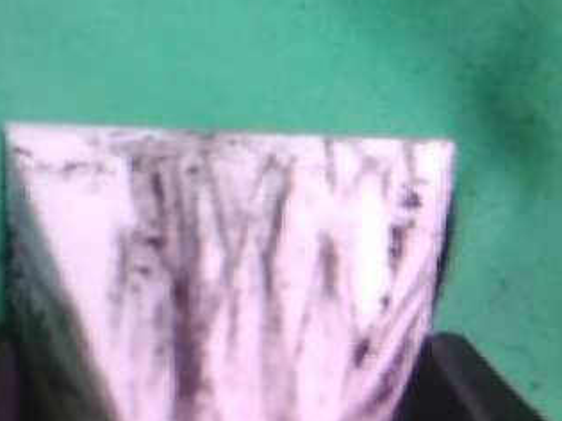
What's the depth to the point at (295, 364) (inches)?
approx. 3.7 inches
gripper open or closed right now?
It looks open, with dark finger parts spread apart at the bottom left and right.
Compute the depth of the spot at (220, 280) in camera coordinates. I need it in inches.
approx. 3.8 inches
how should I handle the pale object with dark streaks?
Gently, gripping opposite sides.
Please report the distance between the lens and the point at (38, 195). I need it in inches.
approx. 4.0 inches
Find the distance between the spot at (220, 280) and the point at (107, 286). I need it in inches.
approx. 0.5 inches
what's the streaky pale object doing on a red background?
The background is green, not red.
